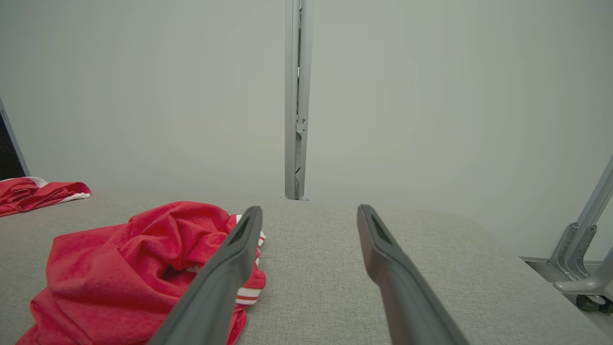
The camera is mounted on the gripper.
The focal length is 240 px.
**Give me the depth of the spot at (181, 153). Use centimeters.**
76.6

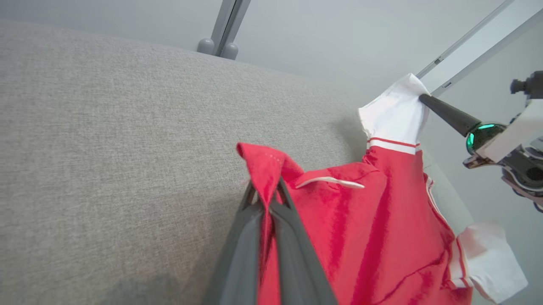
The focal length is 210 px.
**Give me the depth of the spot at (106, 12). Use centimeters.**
39.0

